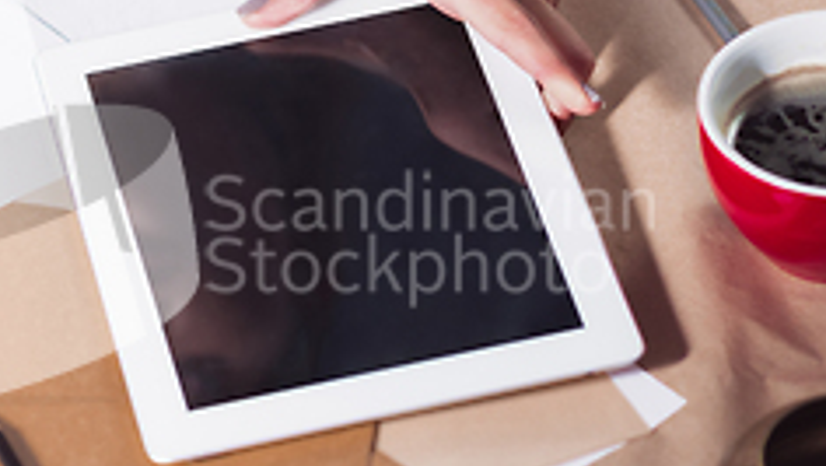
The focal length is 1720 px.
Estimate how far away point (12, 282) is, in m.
0.70
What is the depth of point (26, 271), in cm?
70.5
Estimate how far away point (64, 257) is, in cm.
70.8
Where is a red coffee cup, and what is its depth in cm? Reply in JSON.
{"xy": [824, 208], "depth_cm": 62.0}
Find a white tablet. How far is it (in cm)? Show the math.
Position in the image: (327, 218)
Opposite edges: (68, 169), (614, 282)
Apparent size = sqrt((614 - 68)^2 + (282 - 169)^2) = 558 px
Real size ≈ 22.1 cm
Distance from the camera = focal length * real size / apparent size = 1720 * 22.1 / 558 = 68.1 cm
